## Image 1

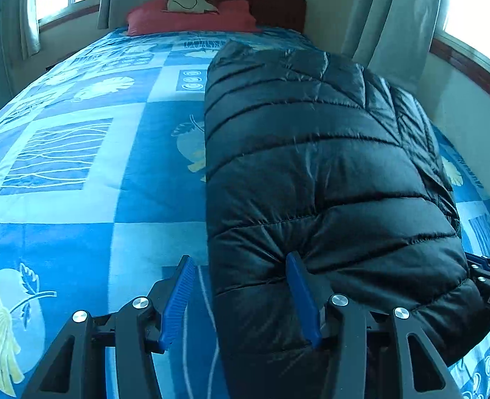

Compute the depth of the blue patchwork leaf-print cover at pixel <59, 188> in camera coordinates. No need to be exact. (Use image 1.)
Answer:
17 centimetres
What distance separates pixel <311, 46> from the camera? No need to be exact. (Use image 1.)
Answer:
105 centimetres
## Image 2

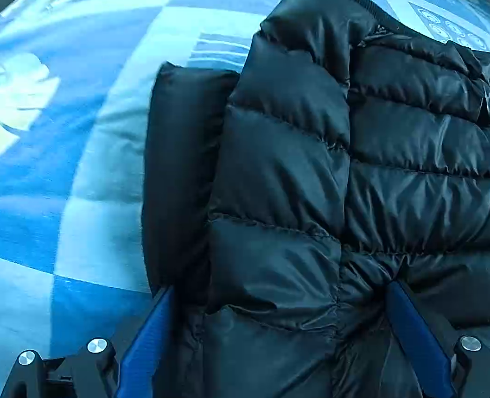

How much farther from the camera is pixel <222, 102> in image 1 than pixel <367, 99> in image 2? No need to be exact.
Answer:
9 centimetres
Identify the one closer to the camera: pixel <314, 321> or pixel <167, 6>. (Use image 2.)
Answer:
Pixel <314, 321>
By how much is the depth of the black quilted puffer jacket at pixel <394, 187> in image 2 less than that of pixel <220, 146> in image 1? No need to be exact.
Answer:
7 centimetres
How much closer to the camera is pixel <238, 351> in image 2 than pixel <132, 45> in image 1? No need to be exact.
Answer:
56 centimetres
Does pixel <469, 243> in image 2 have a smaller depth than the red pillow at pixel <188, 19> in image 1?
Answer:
Yes
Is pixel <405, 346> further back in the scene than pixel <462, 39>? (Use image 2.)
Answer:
No
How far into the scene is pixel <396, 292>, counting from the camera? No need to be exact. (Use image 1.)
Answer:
9 centimetres
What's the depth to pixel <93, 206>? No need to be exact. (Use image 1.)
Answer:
17 centimetres
